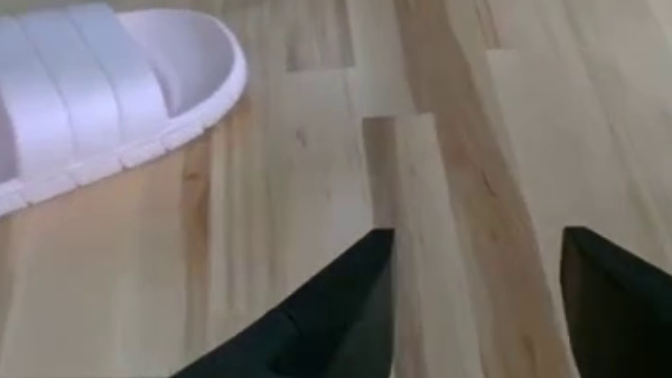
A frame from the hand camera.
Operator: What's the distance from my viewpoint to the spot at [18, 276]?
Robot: 33.3 centimeters
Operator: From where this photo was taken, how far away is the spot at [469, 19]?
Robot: 40.9 centimeters
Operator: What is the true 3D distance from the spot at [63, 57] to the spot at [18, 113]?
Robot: 3.6 centimeters
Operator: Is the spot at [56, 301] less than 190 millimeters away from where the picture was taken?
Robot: nope
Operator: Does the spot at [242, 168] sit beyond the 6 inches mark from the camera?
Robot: yep
